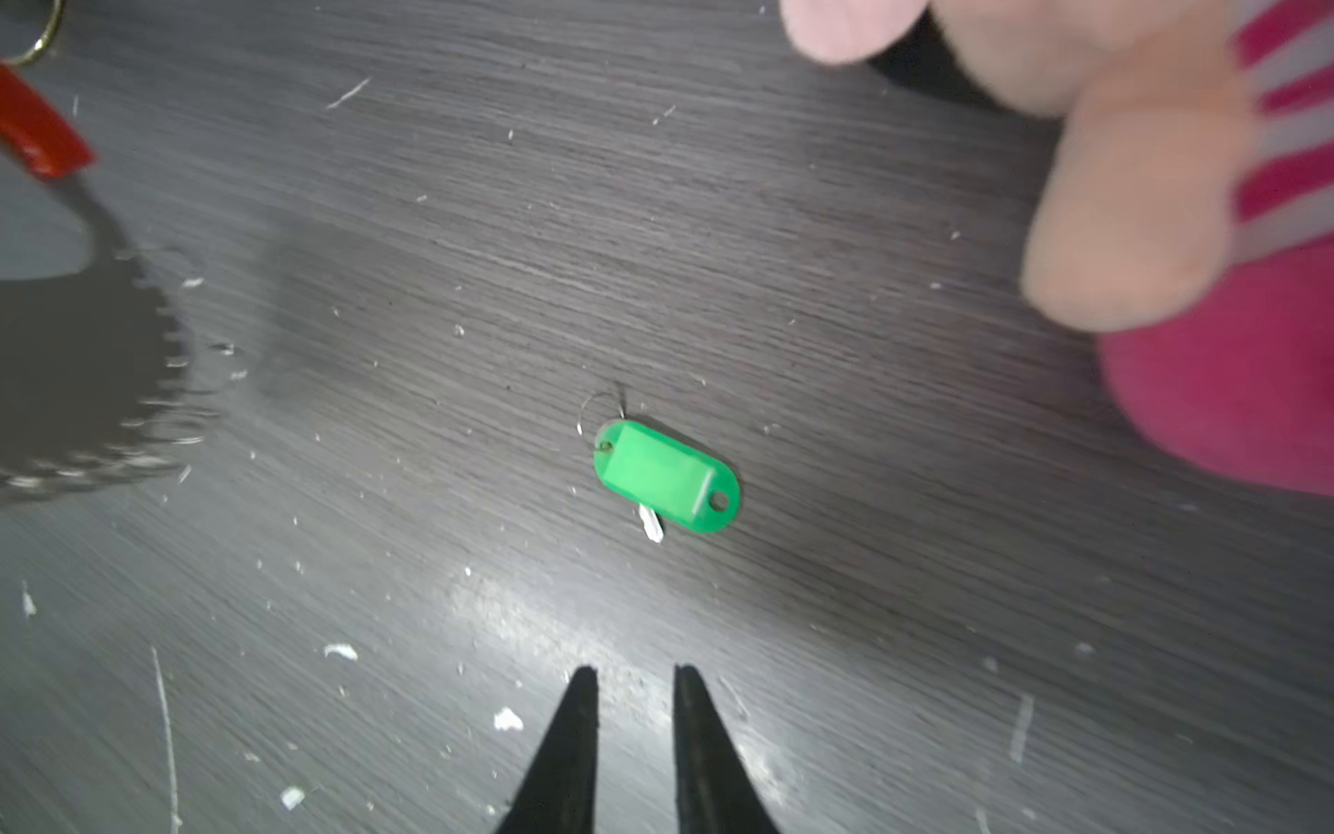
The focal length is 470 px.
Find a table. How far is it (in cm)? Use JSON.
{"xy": [939, 651], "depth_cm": 12.9}
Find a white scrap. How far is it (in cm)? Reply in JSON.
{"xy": [651, 522], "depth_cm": 15.3}
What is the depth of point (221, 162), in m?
0.22
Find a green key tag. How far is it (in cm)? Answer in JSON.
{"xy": [665, 477], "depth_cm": 14.9}
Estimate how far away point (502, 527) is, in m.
0.17
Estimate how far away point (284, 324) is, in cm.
20.1
